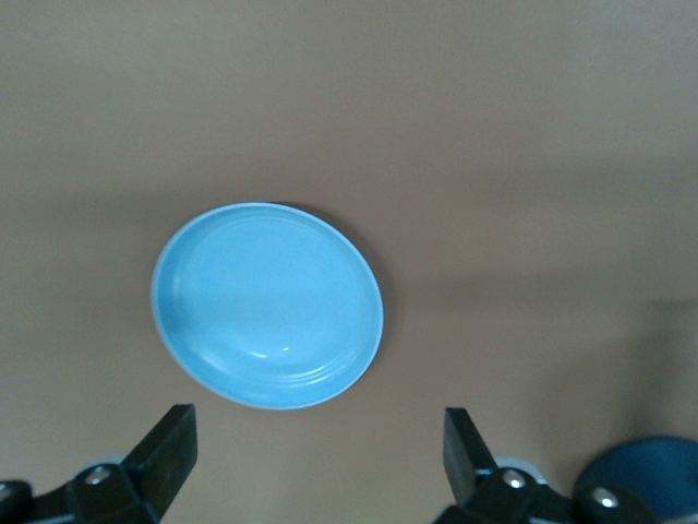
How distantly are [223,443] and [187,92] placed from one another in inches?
13.83

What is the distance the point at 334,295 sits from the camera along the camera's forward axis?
36.9 centimetres

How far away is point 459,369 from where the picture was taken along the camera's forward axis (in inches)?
15.59

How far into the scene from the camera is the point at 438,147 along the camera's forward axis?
32.3 centimetres

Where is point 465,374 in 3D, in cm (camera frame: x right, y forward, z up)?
(10.7, 39.8, -10.5)

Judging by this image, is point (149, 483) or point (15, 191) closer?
point (149, 483)

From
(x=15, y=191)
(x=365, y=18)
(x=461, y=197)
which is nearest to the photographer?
(x=365, y=18)

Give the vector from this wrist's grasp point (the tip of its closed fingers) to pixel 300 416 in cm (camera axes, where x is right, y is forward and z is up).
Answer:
(-4.2, 26.7, -9.6)

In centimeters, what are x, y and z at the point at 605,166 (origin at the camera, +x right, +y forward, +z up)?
(19.4, 31.9, 7.4)

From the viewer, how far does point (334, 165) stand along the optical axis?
0.33 meters

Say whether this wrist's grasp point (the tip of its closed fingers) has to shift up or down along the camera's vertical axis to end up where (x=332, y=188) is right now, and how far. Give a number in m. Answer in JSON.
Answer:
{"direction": "up", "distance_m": 0.120}

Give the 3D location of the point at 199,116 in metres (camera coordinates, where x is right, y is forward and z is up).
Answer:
(-0.119, 0.327, 0.115)

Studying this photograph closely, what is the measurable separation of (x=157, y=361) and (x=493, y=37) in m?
0.41

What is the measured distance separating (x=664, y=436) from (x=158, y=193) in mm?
523

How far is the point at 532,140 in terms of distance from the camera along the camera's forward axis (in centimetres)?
31.6

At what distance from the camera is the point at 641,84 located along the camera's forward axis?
0.973ft

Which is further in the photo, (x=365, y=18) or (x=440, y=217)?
(x=440, y=217)

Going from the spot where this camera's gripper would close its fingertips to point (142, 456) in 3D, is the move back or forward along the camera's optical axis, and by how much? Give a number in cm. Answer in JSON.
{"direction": "back", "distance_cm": 4.8}

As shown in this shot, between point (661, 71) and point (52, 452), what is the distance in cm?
68.3

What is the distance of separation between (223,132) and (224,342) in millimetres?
190

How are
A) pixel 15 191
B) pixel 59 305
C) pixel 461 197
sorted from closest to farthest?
pixel 461 197 < pixel 15 191 < pixel 59 305

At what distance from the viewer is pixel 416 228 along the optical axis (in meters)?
0.35

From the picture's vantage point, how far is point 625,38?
11.29 inches

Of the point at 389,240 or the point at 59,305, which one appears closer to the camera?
the point at 389,240

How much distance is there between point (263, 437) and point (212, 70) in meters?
0.35

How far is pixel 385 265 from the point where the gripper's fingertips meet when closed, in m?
0.21

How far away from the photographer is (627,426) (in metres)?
0.41
